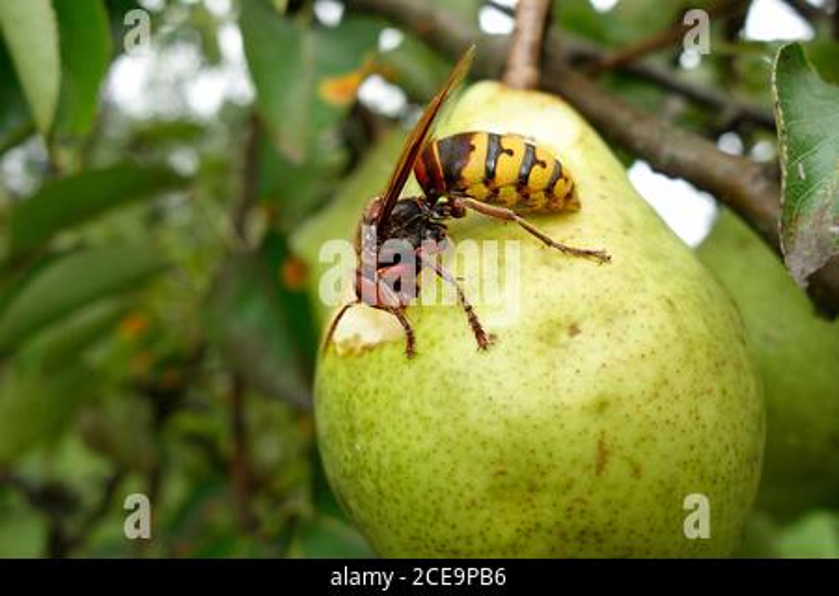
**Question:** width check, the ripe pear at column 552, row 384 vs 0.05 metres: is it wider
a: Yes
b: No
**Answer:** a: Yes

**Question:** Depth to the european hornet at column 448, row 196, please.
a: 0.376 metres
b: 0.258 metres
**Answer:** b: 0.258 metres

